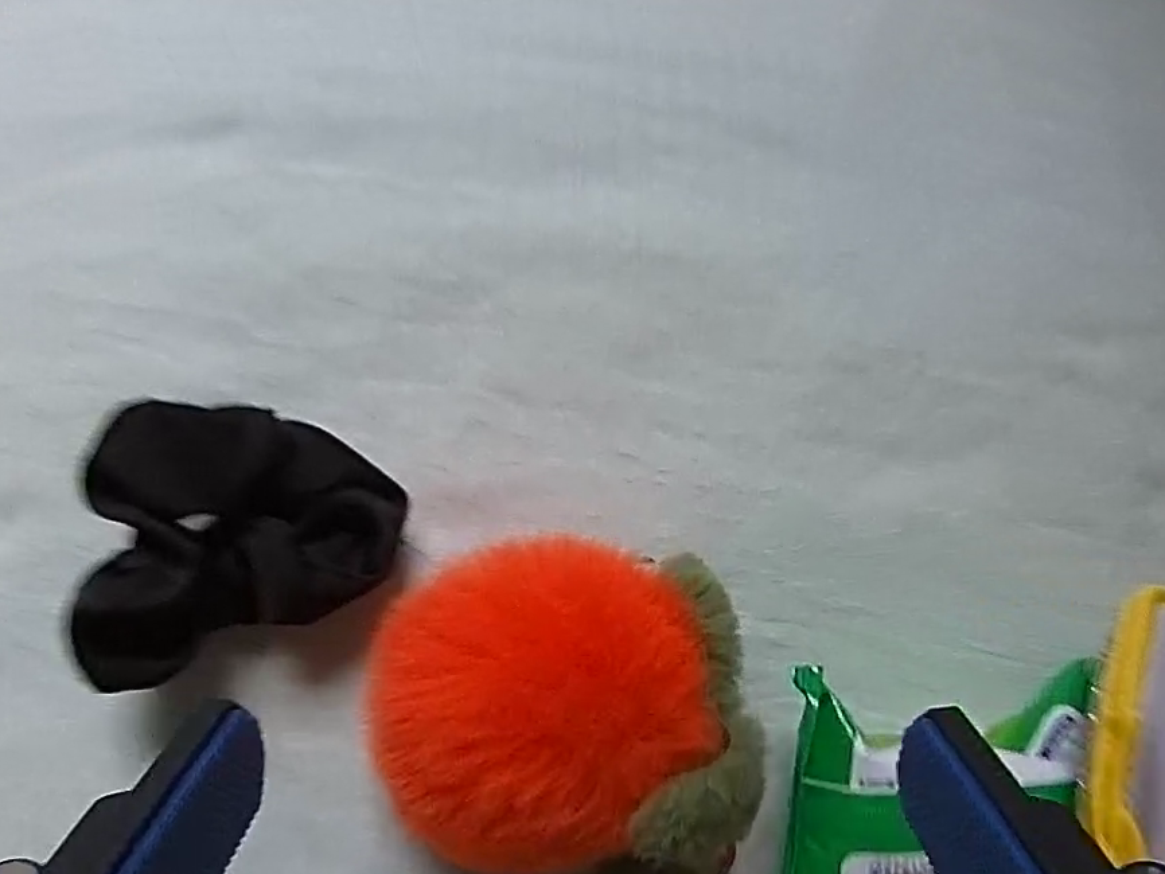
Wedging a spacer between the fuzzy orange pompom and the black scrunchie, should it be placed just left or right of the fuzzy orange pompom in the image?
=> left
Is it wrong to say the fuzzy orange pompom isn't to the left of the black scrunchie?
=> no
